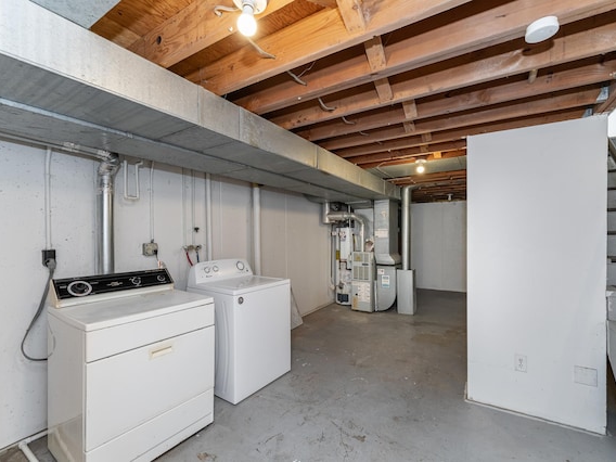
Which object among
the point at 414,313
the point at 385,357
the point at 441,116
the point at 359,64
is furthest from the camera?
the point at 414,313

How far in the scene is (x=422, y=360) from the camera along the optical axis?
3.00m

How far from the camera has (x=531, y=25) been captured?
123cm

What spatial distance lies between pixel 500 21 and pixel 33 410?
3.54m

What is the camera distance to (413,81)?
1.95m

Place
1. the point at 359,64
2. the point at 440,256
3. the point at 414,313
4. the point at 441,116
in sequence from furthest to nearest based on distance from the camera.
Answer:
the point at 440,256 > the point at 414,313 > the point at 441,116 > the point at 359,64

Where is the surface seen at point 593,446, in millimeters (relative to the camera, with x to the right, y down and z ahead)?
(1795, 1350, 1730)

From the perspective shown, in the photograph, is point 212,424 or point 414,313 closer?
point 212,424

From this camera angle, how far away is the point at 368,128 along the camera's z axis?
2618 millimetres

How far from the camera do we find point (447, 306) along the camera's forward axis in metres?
5.25

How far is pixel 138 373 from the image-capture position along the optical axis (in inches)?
66.6

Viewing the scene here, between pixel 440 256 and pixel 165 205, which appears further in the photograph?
pixel 440 256

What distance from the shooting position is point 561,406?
6.36ft

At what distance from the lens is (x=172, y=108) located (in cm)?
158

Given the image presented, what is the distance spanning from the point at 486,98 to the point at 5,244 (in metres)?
3.40

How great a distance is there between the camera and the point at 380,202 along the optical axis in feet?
16.6

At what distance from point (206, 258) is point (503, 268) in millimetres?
2759

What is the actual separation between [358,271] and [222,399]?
10.4 ft

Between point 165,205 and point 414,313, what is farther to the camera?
point 414,313

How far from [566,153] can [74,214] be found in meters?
3.54

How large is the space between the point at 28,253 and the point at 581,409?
3.85 meters

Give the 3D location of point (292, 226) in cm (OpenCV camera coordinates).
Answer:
(-24, -8, 457)

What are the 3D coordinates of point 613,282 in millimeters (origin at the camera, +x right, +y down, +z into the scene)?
(2372, 400, 2135)
